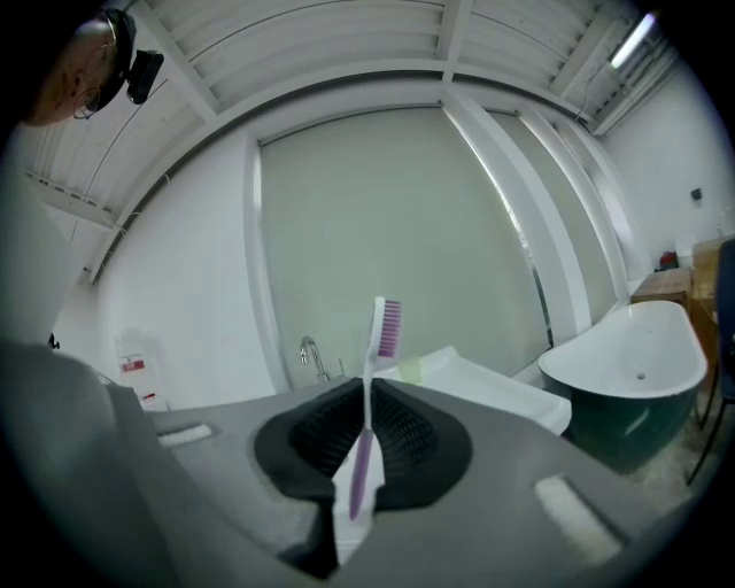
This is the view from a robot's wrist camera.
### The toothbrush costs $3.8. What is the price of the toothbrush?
$3.8

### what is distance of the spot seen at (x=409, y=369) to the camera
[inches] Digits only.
22.9

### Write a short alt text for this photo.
A gripper holds a purple and white toothbrush in a white room with a bathtub and a faucet.

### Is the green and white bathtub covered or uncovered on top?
uncovered

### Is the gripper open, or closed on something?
closed on a toothbrush

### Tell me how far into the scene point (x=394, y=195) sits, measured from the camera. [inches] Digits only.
34.2

